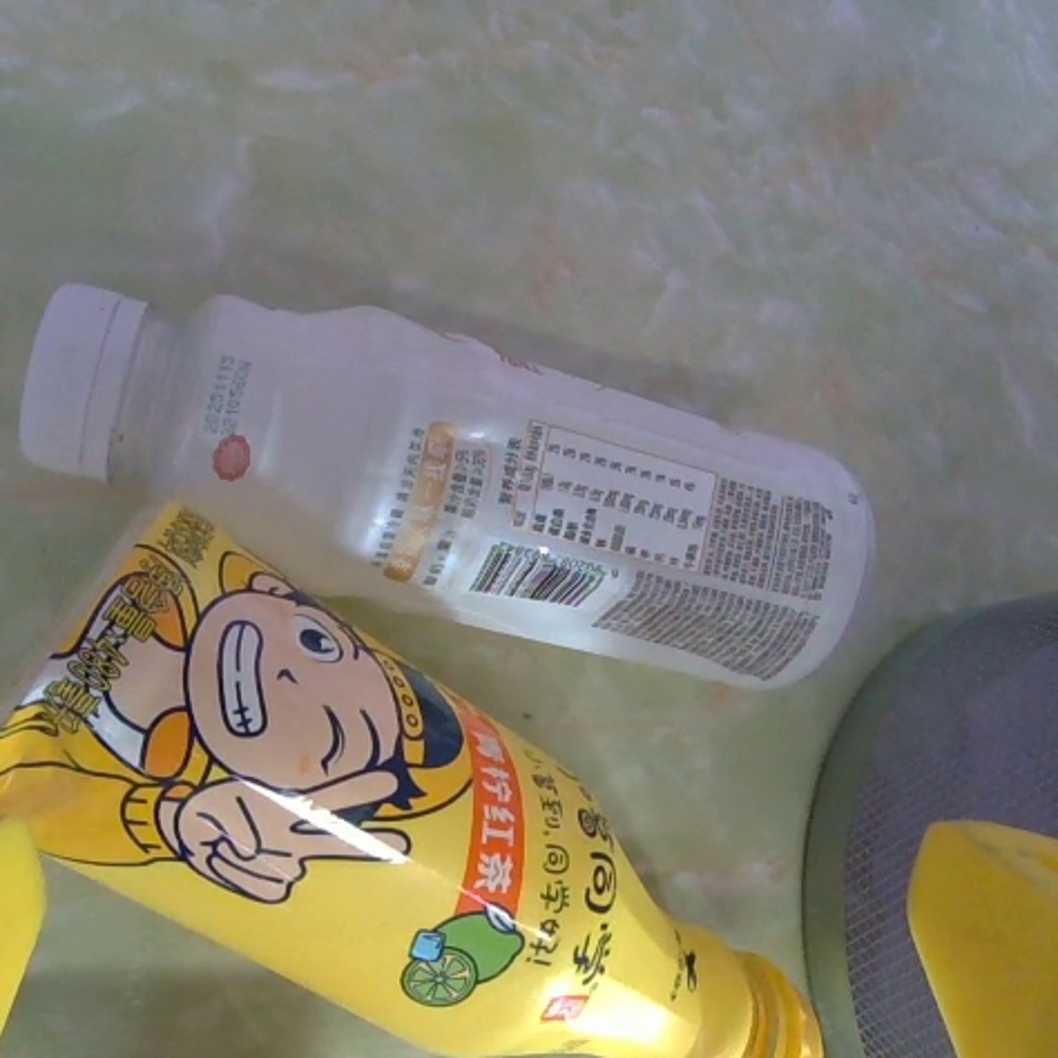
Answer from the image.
Input: Which half of the photo would you search to find the yellow bottle seen at [351, 838], right or left?
Output: Left
Input: Which side of centre would the yellow bottle seen at [351, 838] appear on in a copy of this photo wrongly mirrored left-to-right once, right or left?
Output: Right
